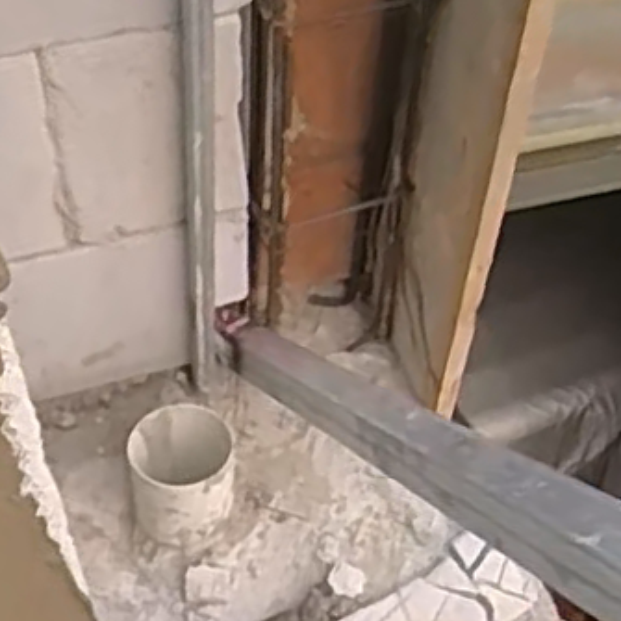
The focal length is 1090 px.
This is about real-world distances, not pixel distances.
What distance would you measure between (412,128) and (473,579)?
1.331ft

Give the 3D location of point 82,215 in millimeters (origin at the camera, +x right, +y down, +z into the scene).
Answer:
(-186, -77, 887)

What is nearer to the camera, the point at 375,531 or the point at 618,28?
the point at 375,531

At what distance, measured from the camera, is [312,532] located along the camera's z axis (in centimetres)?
102.2

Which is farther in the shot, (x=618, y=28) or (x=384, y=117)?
(x=618, y=28)

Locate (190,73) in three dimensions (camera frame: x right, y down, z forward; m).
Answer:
(-0.090, -0.177, 0.807)

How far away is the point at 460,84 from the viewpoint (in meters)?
0.85

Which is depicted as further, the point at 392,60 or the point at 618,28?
the point at 618,28

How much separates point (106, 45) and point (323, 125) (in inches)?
10.68

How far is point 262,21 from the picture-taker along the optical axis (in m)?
0.80

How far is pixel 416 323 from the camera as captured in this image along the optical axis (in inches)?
41.15

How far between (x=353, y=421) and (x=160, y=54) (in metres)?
0.30

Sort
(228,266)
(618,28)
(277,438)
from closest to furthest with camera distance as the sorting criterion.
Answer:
(228,266) < (277,438) < (618,28)

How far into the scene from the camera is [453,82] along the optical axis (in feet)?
2.79

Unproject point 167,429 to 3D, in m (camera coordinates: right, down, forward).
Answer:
(-0.130, 0.108, 0.992)

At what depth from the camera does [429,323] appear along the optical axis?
1022 millimetres

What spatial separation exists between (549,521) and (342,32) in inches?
20.54

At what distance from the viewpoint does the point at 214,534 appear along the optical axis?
993 millimetres

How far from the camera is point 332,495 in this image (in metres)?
1.05

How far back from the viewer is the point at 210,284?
3.212ft

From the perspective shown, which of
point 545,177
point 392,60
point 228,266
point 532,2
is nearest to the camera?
point 532,2

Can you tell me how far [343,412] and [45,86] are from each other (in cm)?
31.9

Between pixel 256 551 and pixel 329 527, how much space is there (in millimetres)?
72
